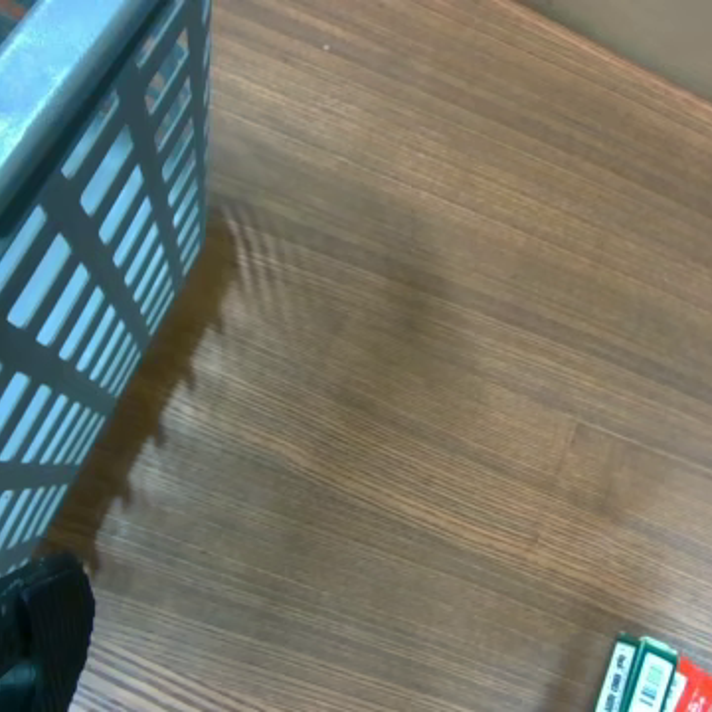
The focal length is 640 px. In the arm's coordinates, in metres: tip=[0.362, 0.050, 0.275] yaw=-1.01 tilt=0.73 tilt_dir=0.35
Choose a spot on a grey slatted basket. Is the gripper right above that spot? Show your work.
Grey slatted basket: pixel (8, 147)
Going straight down, the gripper lands at: (318, 538)
Error right in the picture: about -0.067 m
Error up in the picture: about 0.069 m
Picture right, in the arm's axes = (cos(yaw), sin(yaw)) = (cos(-1.01), sin(-1.01)) = (0.532, -0.847)
Picture up, in the arm's axes = (-sin(yaw), cos(yaw)) = (0.847, 0.532)
Move = error right * picture right + error up * picture up = -0.067 * (0.532, -0.847) + 0.069 * (0.847, 0.532) = (0.023, 0.093) m
Goal = tip + move = (0.362, 0.050) + (0.023, 0.093) = (0.385, 0.143) m
Distance to move = sqrt(0.023^2 + 0.093^2) = 0.096 m
Lined up (within 0.02 m)? 0.096 >= 0.02, so no
